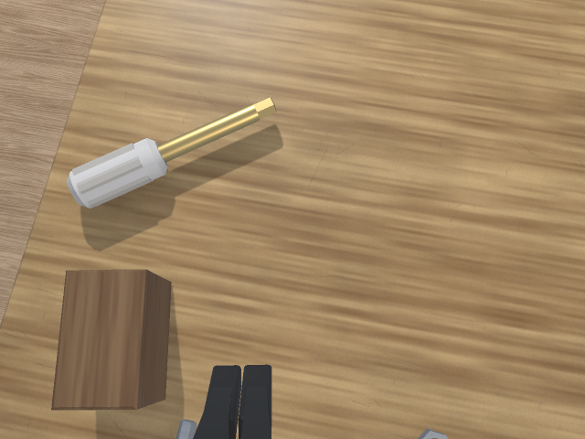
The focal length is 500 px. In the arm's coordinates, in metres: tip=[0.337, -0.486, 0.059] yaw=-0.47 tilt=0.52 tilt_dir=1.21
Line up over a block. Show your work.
Block: at (112, 340)
Spot straight below the gripper: (265, 367)
Offset right in the image: about -0.058 m
Offset up in the image: about 0.012 m
Image right, in the arm's axes = (cos(yaw), sin(yaw)) = (cos(-0.47), sin(-0.47)) = (0.892, -0.453)
Image up, in the arm's axes = (-sin(yaw), cos(yaw)) = (0.453, 0.892)
Move = offset right * image right + offset up * image up = -0.058 * (0.892, -0.453) + 0.012 * (0.453, 0.892) = (-0.046, 0.037) m
Goal = tip + move = (0.337, -0.486) + (-0.046, 0.037) = (0.291, -0.449) m
Distance to move = sqrt((-0.046)^2 + 0.037^2) = 0.059 m
Lined up to begin with (within 0.02 m)? 0.059 >= 0.02, so no
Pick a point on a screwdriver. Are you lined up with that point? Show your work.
Screwdriver: at (152, 157)
Spot straight below the gripper: (265, 367)
Offset right in the image: about -0.055 m
Offset up in the image: about 0.099 m
Image right, in the arm's axes = (cos(yaw), sin(yaw)) = (cos(-0.47), sin(-0.47)) = (0.892, -0.453)
Image up, in the arm's axes = (-sin(yaw), cos(yaw)) = (0.453, 0.892)
Move = offset right * image right + offset up * image up = -0.055 * (0.892, -0.453) + 0.099 * (0.453, 0.892) = (-0.004, 0.113) m
Goal = tip + move = (0.337, -0.486) + (-0.004, 0.113) = (0.333, -0.373) m
Distance to move = sqrt((-0.004)^2 + 0.113^2) = 0.113 m
Lined up (within 0.02 m)? 0.113 >= 0.02, so no
